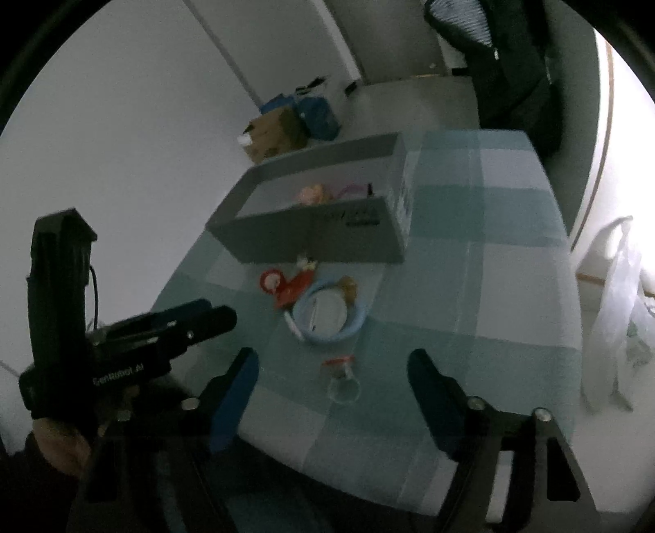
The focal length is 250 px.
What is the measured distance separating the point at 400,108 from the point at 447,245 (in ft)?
5.290

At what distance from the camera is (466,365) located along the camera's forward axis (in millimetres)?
125

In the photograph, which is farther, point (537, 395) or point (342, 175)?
point (342, 175)

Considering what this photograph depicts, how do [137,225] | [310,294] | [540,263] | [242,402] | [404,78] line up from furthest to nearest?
[404,78] > [137,225] > [310,294] > [540,263] > [242,402]

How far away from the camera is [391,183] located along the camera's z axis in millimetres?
150

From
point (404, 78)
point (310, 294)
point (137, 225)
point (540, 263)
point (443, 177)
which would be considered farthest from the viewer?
point (404, 78)

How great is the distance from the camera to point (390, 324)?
160 millimetres

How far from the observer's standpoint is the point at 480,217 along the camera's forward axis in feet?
0.576

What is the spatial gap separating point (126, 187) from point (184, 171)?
281 mm

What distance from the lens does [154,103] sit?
64.7 centimetres

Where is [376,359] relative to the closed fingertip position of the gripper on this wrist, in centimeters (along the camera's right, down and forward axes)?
(2.5, 1.0, 2.2)

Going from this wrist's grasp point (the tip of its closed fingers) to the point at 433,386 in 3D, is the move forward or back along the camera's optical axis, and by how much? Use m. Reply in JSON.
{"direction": "back", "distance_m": 0.046}

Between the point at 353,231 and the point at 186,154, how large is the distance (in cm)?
111.1

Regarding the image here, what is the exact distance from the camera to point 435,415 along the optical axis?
0.078 meters

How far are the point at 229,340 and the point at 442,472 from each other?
19.3cm

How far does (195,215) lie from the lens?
0.996 metres

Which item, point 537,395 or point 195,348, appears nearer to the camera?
point 537,395

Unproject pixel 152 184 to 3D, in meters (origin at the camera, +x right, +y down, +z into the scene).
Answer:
(-0.749, -0.412, 0.780)

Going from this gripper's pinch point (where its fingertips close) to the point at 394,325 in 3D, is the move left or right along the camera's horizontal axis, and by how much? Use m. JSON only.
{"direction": "right", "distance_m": 0.038}

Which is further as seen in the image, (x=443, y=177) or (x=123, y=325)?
(x=443, y=177)

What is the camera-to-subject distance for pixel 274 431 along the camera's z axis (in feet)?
0.480

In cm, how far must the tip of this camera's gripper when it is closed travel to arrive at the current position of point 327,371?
3.6

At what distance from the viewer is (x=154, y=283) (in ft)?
2.884

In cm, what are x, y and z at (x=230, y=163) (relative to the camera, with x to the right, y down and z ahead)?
(-51.6, -60.0, 107.9)

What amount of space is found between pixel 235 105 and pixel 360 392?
1.404 metres

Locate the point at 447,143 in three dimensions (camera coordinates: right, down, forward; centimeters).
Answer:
(13.7, -17.0, 24.9)

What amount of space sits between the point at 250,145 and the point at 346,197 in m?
1.058
